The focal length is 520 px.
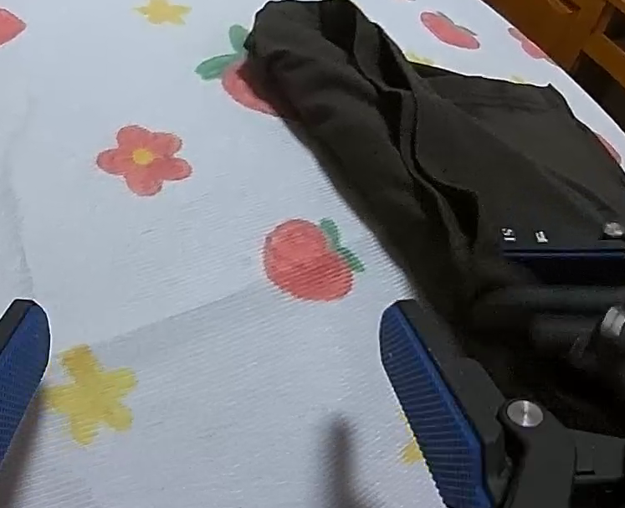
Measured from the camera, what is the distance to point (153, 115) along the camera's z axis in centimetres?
18.8

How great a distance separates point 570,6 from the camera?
1074 millimetres

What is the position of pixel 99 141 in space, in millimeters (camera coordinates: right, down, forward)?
(-76, -40, 171)

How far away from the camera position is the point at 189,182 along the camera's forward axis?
0.569ft

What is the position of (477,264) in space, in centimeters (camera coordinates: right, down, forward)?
(5.3, 0.4, 16.0)

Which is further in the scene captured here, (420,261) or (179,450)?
(420,261)

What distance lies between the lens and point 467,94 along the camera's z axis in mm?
265

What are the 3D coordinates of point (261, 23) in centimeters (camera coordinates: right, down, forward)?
(-2.1, -10.7, 22.4)

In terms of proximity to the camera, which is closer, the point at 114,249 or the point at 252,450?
the point at 252,450

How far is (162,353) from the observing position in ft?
0.440

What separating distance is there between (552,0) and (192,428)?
1352 mm

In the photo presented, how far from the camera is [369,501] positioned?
0.128 meters

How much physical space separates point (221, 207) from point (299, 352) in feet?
0.185

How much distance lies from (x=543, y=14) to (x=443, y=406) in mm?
1355

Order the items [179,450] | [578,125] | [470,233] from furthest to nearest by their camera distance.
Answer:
[578,125] → [470,233] → [179,450]

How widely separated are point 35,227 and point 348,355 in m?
0.102

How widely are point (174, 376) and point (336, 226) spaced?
0.081 meters

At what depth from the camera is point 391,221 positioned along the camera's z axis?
18.7 cm

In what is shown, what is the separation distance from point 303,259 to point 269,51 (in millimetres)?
100

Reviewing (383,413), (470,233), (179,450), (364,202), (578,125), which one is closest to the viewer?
(179,450)

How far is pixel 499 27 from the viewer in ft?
1.216

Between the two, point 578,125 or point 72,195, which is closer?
point 72,195

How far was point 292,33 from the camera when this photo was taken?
219 mm
